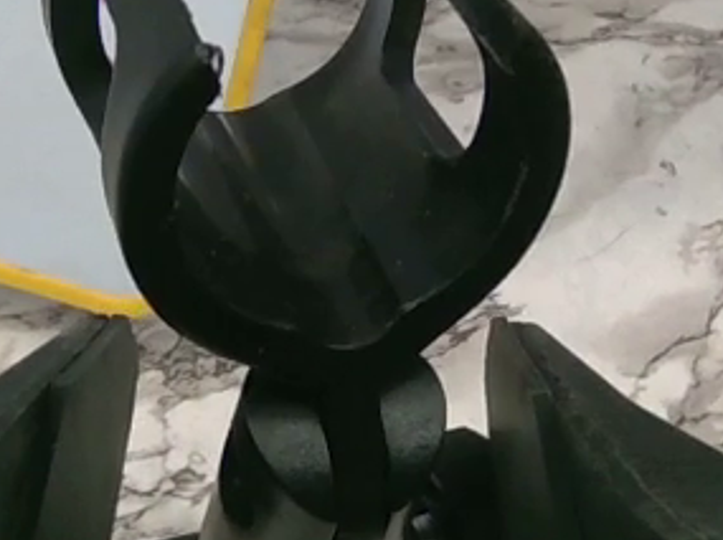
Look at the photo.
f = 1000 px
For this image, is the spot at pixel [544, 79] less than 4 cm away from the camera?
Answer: no
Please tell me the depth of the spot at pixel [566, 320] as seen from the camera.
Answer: The spot at pixel [566, 320] is at a depth of 34.8 cm.
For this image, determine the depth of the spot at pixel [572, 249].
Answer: The depth at the spot at pixel [572, 249] is 36.7 cm.
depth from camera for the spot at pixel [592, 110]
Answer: The spot at pixel [592, 110] appears at a camera distance of 41.4 cm.
